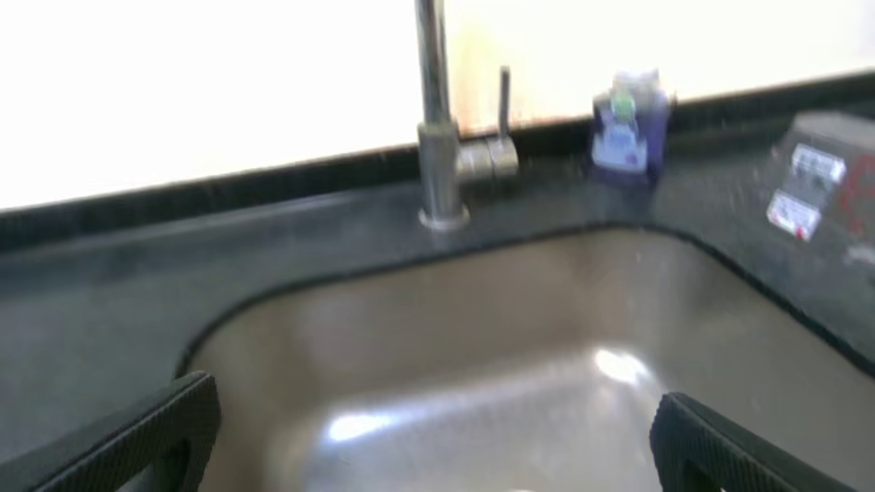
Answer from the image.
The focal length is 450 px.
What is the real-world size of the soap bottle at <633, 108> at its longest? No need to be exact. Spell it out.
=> twelve centimetres
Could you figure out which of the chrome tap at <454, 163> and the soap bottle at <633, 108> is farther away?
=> the soap bottle
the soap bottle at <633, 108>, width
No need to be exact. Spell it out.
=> seven centimetres
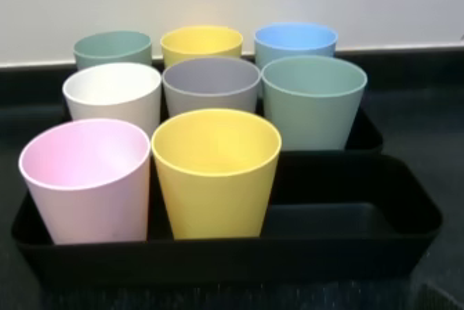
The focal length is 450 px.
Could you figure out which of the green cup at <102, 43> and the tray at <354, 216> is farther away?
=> the green cup
